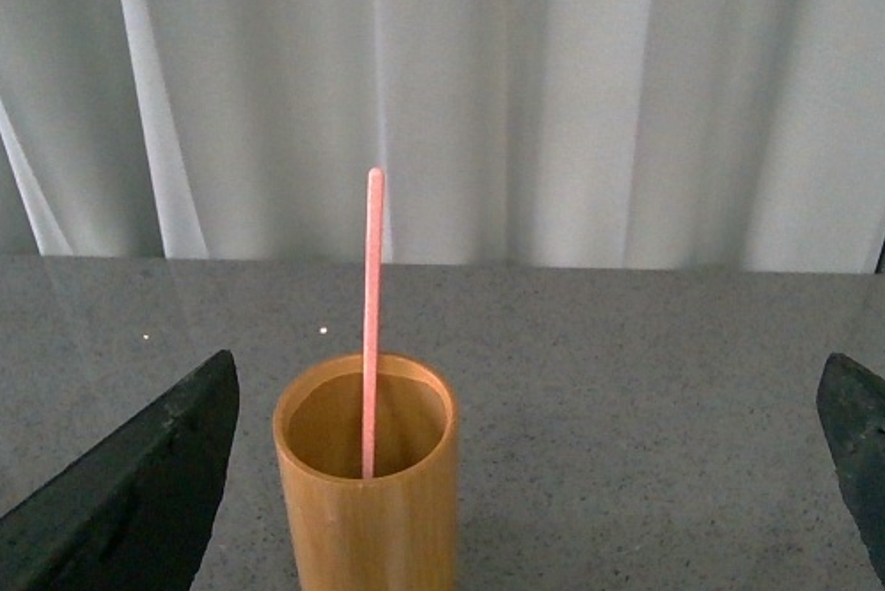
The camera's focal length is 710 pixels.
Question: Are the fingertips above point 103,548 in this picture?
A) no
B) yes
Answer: B

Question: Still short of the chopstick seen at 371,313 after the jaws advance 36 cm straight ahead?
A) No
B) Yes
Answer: A

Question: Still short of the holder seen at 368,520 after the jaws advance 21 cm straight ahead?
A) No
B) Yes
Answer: A

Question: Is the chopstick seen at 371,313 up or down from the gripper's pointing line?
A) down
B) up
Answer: A

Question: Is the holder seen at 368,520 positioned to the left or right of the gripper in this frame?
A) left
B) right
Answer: A

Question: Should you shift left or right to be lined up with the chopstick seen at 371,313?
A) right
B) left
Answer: B

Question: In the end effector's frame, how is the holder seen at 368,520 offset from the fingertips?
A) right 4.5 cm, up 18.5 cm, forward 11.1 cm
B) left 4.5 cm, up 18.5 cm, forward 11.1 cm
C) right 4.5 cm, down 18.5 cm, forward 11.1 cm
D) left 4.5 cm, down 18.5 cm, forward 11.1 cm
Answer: D

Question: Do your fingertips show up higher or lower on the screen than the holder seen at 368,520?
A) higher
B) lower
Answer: A

